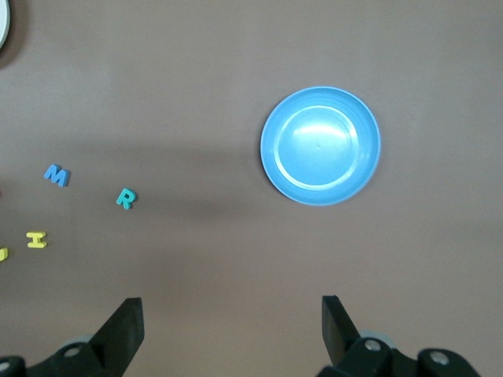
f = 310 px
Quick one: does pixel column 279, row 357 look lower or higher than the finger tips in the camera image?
Lower.

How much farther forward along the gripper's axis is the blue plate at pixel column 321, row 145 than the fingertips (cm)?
37.1

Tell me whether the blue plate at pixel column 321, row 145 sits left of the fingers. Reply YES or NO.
NO.

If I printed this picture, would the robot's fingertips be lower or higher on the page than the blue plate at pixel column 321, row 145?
Lower.

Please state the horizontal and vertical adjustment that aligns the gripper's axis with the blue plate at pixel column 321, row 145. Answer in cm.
right by 13.1, up by 9.3

